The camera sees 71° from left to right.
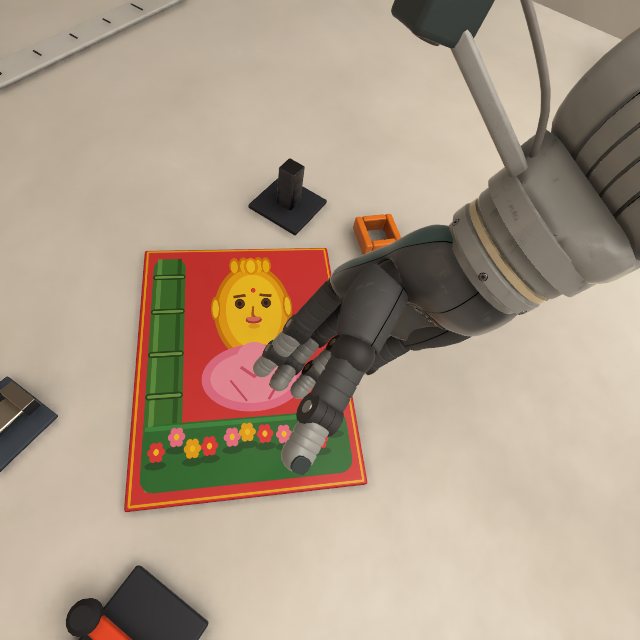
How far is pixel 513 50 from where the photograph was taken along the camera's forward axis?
105.4cm

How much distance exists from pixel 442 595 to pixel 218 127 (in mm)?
761

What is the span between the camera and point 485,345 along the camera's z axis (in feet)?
2.045

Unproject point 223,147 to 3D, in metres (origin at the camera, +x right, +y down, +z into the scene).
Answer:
(-0.163, -0.292, 0.755)

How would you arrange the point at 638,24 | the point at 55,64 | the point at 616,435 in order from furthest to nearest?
the point at 638,24
the point at 55,64
the point at 616,435

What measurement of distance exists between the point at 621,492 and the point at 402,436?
0.275m

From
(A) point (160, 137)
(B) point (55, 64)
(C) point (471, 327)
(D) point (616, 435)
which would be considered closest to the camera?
(C) point (471, 327)

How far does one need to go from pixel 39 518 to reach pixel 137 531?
0.320 feet

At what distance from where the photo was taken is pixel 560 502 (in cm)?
52.6

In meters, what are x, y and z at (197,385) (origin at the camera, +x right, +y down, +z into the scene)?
(-0.146, 0.078, 0.533)

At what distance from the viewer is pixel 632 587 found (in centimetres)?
48.9

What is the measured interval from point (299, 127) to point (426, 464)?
61.3cm

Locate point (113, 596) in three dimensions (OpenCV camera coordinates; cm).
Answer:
(-19.1, 25.6, 41.2)

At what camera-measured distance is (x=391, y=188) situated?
759 mm

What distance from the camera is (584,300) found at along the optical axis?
0.689 m

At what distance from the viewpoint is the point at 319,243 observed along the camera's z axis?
676 mm

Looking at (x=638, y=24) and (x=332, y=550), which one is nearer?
(x=332, y=550)

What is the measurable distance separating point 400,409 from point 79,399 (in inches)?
14.97

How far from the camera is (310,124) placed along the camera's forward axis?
2.678 ft

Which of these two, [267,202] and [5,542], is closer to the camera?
[5,542]

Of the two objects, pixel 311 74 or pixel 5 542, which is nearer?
pixel 5 542

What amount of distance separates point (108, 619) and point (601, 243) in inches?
18.64

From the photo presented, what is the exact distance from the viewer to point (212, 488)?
18.79 inches
